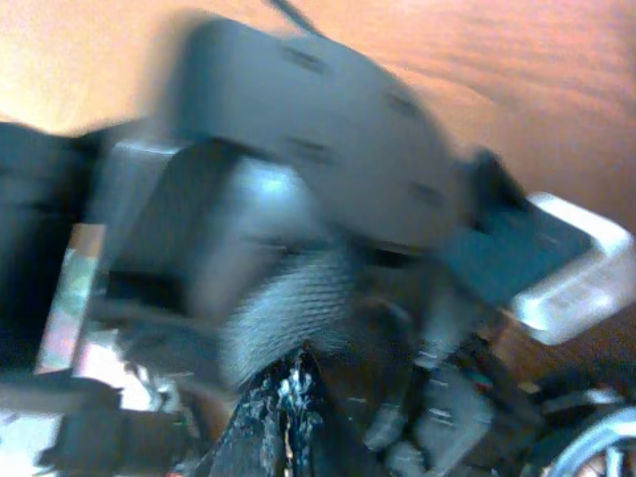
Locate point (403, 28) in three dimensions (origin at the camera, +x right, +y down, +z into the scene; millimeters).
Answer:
(80, -200, 415)

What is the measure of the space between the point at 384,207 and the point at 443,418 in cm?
9.5

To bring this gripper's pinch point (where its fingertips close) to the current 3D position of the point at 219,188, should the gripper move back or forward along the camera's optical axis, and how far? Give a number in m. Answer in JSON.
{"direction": "back", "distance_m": 0.023}

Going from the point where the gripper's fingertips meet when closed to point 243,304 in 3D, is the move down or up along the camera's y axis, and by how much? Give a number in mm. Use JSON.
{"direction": "up", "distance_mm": 22}

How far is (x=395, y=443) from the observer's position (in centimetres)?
15.3

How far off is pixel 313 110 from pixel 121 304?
62 mm

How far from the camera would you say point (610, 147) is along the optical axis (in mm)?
242

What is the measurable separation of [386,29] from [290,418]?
44.3cm

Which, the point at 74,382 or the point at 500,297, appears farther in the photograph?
the point at 500,297

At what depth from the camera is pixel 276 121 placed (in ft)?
0.24

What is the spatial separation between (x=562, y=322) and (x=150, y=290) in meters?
0.13

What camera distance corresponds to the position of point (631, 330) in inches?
8.20

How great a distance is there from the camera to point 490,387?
5.86 inches

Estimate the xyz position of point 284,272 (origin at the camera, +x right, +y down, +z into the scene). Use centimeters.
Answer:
(-0.6, 0.6, 7.6)

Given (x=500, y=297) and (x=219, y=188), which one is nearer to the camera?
(x=219, y=188)

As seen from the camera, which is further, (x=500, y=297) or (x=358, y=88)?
(x=500, y=297)

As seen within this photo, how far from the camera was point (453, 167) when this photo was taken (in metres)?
0.10

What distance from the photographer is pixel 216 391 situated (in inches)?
5.16

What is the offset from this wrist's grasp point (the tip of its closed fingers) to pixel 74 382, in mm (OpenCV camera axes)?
(-58, 6, 19)

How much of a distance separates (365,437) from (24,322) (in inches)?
4.53

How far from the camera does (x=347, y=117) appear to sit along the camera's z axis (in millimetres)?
85

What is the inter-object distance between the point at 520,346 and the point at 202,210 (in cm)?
21.8

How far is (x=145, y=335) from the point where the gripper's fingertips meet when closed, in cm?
4.6

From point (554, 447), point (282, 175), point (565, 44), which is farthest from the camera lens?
point (565, 44)

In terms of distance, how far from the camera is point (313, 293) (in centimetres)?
7.9

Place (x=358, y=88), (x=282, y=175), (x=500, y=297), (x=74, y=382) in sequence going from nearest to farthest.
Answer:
(x=282, y=175)
(x=358, y=88)
(x=74, y=382)
(x=500, y=297)

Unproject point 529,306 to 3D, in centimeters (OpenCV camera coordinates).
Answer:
(6.6, 2.2, 14.2)
